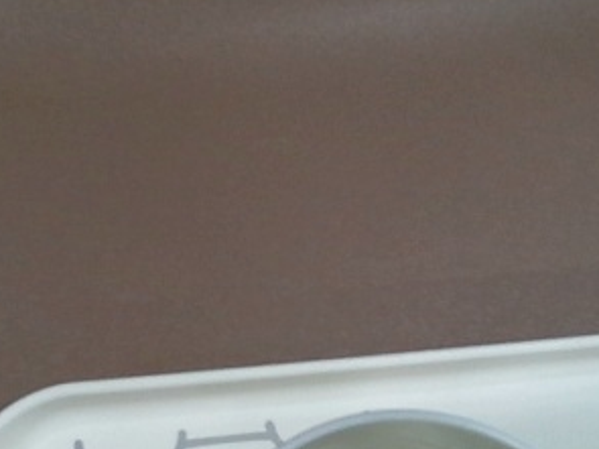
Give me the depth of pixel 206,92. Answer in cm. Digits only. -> 23.6
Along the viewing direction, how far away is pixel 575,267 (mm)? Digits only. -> 238
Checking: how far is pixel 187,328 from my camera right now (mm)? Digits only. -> 212
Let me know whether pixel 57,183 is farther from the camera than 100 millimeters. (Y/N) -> Y
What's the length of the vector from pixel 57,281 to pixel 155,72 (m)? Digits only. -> 0.069
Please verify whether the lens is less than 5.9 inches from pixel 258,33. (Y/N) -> N
